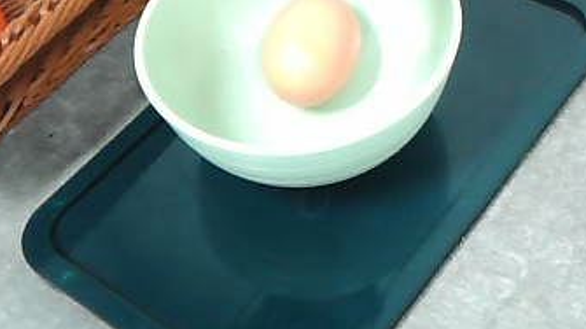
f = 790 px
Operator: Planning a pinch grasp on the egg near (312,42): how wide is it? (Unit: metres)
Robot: The egg near (312,42): about 0.053 metres.
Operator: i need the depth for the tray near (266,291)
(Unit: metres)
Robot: Somewhere near 0.327 metres.
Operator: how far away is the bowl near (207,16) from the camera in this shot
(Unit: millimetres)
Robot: 360 millimetres, roughly.
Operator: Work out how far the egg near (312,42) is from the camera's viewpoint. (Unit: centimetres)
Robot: 35.0 centimetres from the camera.
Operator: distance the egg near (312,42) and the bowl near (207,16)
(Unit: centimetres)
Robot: Roughly 5.1 centimetres.
